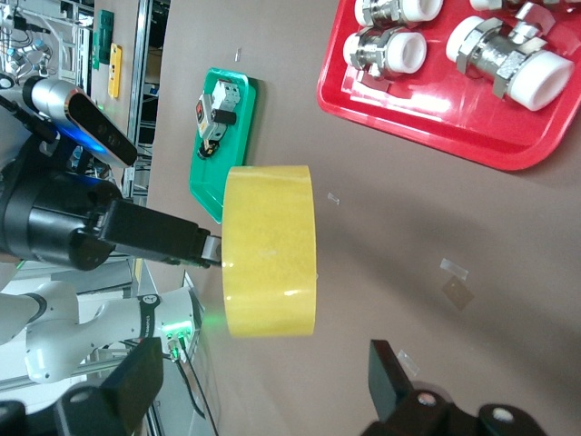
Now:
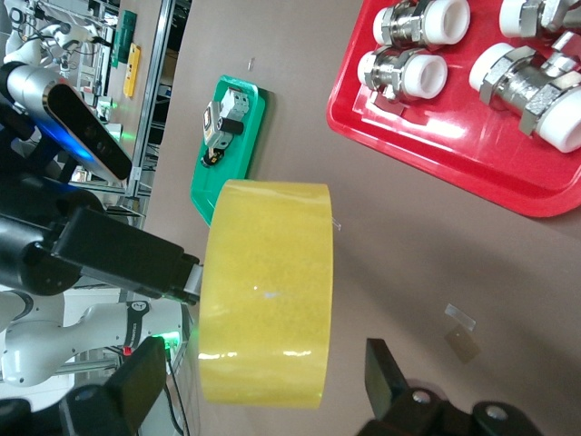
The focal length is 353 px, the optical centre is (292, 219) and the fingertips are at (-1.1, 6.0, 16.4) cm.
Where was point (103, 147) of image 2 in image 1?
[112, 140]
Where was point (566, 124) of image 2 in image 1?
[532, 85]
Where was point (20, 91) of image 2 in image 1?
[44, 102]
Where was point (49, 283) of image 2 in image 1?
[89, 260]
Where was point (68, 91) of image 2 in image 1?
[83, 98]
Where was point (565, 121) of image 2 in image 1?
[531, 82]
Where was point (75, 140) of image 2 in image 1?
[90, 137]
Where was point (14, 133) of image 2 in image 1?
[40, 138]
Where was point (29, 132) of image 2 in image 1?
[53, 135]
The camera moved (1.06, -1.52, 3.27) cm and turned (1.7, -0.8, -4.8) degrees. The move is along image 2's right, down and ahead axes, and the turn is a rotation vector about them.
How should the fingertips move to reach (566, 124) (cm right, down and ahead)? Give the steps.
In image 1: (532, 85)
Lens distortion: small
With the camera's turn undone = (532, 85) rotated by (-1.7, 0.8, 4.8) degrees = (547, 116)
Parallax in x = 547 - 566 = -19 px
Pixels from centre = 547 - 292 = 255 px
Depth = (focal length × move right - pixels from centre × move ahead) / parallax = (353 × 1.06 - 255 × 3.27) / (-19) = (374.18 - 833.85) / (-19) = -459.67 / (-19) = 24.2 cm
Right of the camera ≈ 19.0 cm
Down from the camera ≈ -6.6 cm
From the fingertips = (right, down, depth) - fingertips = (19.0, -6.6, 24.2) - (-1.1, 6.0, 16.4) = (20.1, -12.6, 7.8) cm
Between the fingers? no
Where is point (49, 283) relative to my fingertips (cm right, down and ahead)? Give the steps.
In image 1: (89, 260)
Lens distortion: small
With the camera's turn undone = (89, 260) rotated by (-1.7, 0.8, 4.8) degrees = (92, 253)
Parallax in x = 92 - 49 = 43 px
Pixels from centre = 92 - 292 = -200 px
Depth = (focal length × move right - pixels from centre × move ahead) / parallax = (353 × 1.06 - (-200) × 3.27) / 43 = (374.18 - (-654)) / 43 = 1028.18 / 43 = 23.9 cm
Right of the camera ≈ -16.7 cm
Down from the camera ≈ 4.4 cm
From the fingertips = (right, down, depth) - fingertips = (-16.7, 4.4, 23.9) - (-1.1, 6.0, 16.4) = (-15.6, -1.6, 7.5) cm
Between the fingers? no
